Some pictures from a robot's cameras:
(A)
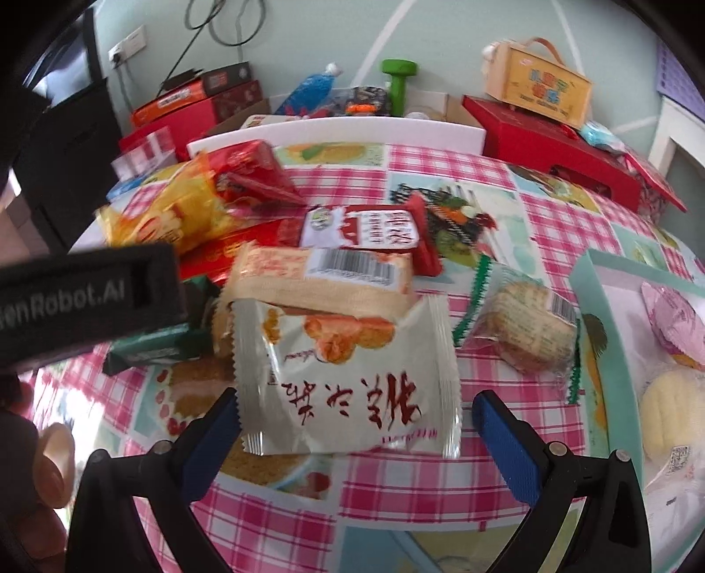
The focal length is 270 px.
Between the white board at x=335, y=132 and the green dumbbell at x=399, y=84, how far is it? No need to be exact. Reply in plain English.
As the crow flies, the green dumbbell at x=399, y=84 to the white board at x=335, y=132 is 0.29 metres.
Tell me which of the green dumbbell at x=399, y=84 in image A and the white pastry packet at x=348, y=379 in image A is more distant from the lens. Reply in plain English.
Of the green dumbbell at x=399, y=84 in image A and the white pastry packet at x=348, y=379 in image A, the one sitting further away is the green dumbbell.
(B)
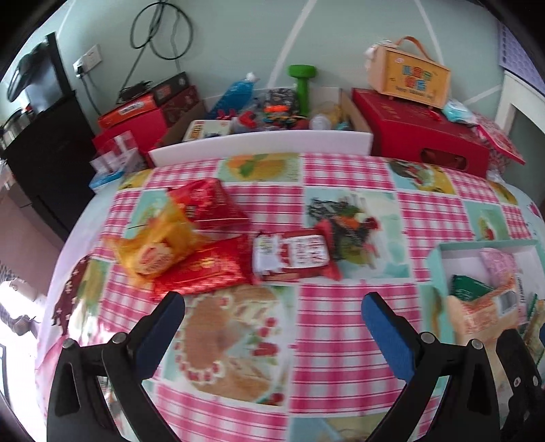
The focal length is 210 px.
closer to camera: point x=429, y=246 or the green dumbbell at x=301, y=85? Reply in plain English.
Looking at point x=429, y=246 and the green dumbbell at x=301, y=85, what sits nearer the lens is point x=429, y=246.
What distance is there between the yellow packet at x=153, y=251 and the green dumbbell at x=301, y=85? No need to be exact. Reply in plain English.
The distance of the yellow packet at x=153, y=251 from the green dumbbell at x=301, y=85 is about 0.52 metres.
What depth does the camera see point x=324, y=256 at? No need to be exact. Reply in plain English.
Along the camera's viewing axis, point x=324, y=256 is 0.18 metres out.
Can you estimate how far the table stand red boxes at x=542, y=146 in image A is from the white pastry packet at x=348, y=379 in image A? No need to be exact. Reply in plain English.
The segment joining the white pastry packet at x=348, y=379 in image A and the table stand red boxes at x=542, y=146 in image A has a length of 0.42 metres.
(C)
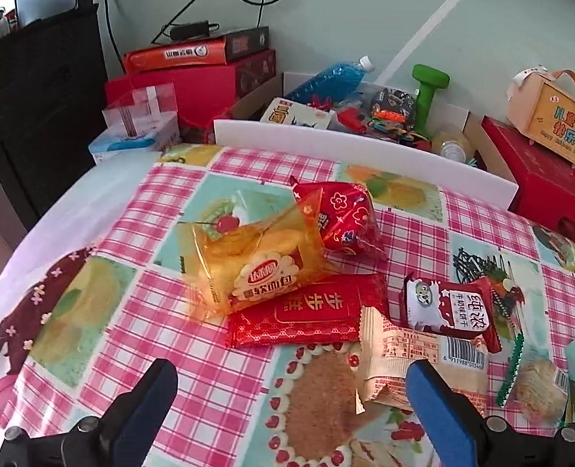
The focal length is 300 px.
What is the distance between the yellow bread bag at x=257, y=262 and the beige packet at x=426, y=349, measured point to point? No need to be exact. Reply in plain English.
From the yellow bread bag at x=257, y=262 to the beige packet at x=426, y=349 it is 0.11 metres.
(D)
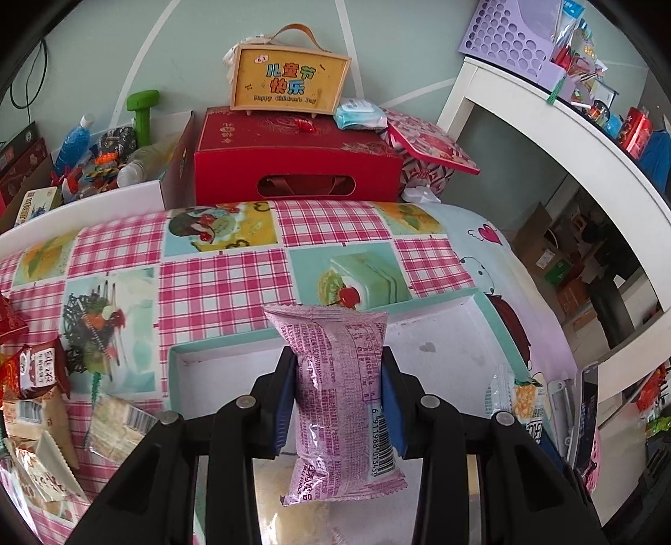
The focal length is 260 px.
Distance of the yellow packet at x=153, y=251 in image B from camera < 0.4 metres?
yep
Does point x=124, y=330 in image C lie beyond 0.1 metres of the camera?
yep
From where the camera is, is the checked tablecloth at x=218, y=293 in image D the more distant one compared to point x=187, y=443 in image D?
yep
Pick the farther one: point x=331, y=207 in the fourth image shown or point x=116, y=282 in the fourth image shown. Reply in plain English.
Between point x=116, y=282 in the fourth image shown and point x=331, y=207 in the fourth image shown, the one that lies farther from the camera is point x=331, y=207 in the fourth image shown.
